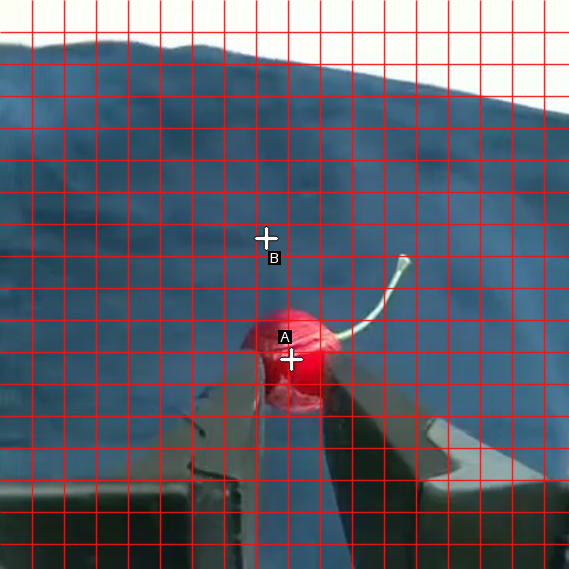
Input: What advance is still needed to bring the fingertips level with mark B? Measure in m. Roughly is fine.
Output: 0.05 m.
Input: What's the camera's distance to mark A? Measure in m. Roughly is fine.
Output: 0.11 m.
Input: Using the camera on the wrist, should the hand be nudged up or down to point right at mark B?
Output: Up.
